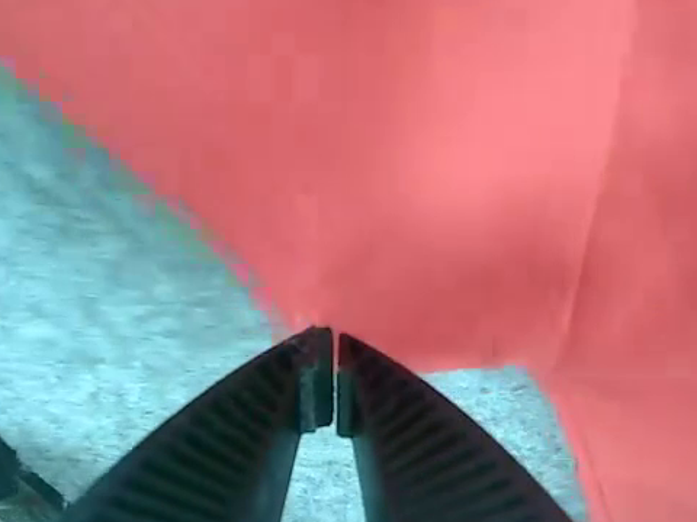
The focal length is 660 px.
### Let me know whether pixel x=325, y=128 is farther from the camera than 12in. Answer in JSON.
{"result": false}

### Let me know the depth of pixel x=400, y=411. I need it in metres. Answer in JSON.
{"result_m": 0.108}

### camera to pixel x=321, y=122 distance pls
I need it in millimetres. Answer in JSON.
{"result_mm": 130}

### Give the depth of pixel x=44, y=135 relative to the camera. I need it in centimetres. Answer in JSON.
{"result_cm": 13.5}

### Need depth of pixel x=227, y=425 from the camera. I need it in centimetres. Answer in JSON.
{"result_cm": 10.3}

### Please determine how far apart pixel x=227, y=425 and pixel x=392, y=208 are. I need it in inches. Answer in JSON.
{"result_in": 2.4}

